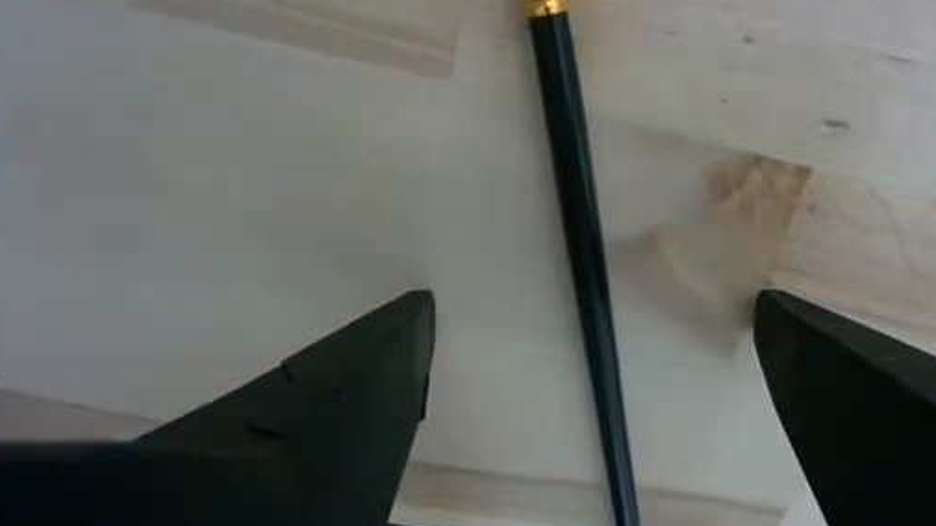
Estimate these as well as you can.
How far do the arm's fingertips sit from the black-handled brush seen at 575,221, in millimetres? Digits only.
18
